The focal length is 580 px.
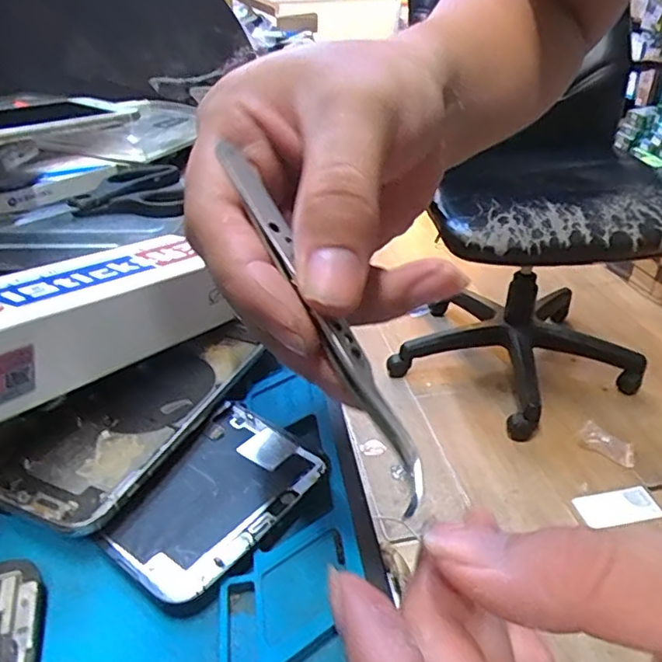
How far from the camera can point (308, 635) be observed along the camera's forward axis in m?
0.159

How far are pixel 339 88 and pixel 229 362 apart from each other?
0.130 metres

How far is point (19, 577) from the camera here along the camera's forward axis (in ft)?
0.550

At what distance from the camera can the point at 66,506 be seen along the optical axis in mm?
184

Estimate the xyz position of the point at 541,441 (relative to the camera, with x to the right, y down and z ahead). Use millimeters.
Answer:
(475, 249, 1296)

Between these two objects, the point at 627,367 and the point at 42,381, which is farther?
the point at 627,367

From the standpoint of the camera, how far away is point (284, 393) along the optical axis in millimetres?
247

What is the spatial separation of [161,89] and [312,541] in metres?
0.443

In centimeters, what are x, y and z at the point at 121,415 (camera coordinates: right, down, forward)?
(-8.2, 3.3, 22.5)

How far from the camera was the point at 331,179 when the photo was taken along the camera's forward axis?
157mm

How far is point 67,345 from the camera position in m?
0.190

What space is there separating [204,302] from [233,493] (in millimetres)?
89

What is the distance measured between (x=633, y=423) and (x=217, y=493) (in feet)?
4.482

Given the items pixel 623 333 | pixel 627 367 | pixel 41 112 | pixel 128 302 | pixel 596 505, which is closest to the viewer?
pixel 128 302

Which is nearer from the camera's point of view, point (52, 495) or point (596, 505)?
point (52, 495)

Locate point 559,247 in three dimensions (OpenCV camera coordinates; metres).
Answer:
(0.426, -0.155, 1.071)

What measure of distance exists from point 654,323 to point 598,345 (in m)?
0.352

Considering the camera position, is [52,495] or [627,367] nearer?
[52,495]

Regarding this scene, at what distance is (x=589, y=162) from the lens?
4.400 ft

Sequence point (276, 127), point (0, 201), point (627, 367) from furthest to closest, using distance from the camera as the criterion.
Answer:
point (627, 367) > point (0, 201) > point (276, 127)

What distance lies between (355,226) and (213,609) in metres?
0.117

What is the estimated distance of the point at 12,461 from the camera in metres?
0.199

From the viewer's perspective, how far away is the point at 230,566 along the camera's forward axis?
173 millimetres
